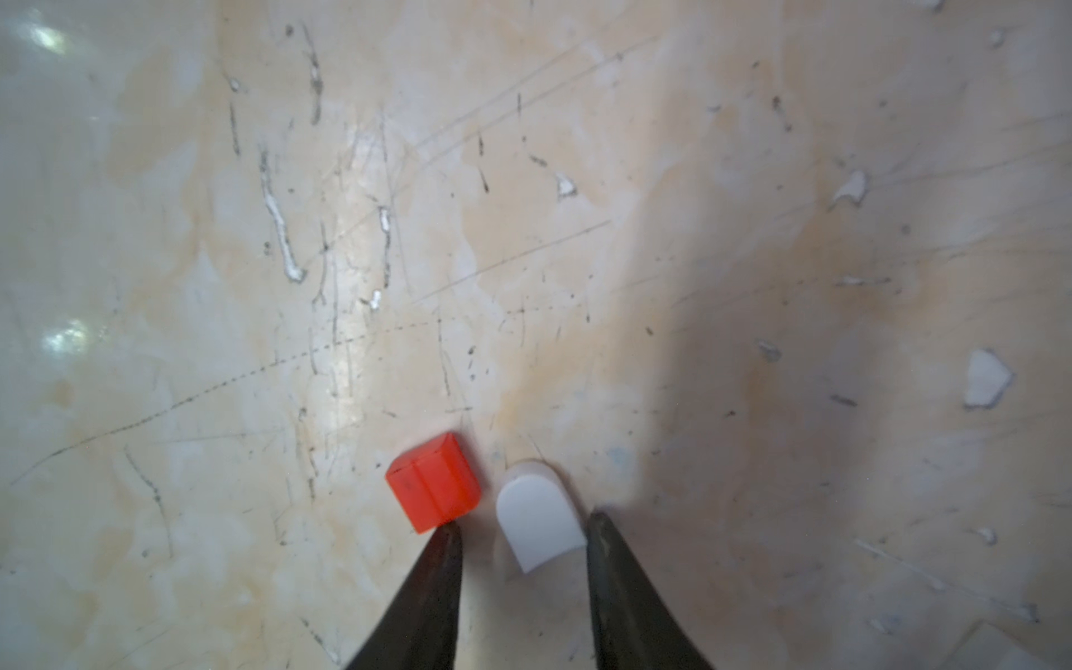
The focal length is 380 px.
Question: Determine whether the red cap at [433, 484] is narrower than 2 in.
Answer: Yes

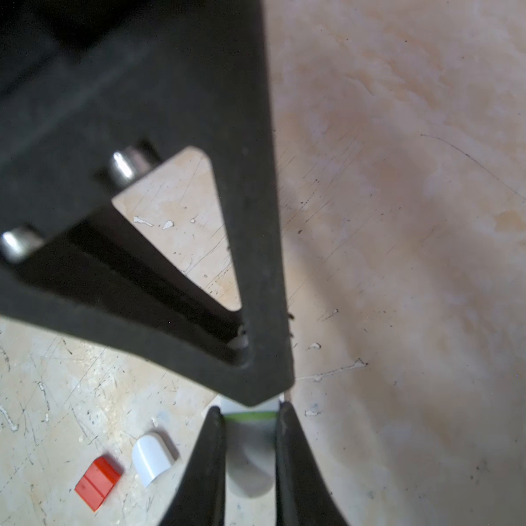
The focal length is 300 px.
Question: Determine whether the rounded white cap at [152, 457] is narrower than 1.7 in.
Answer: Yes

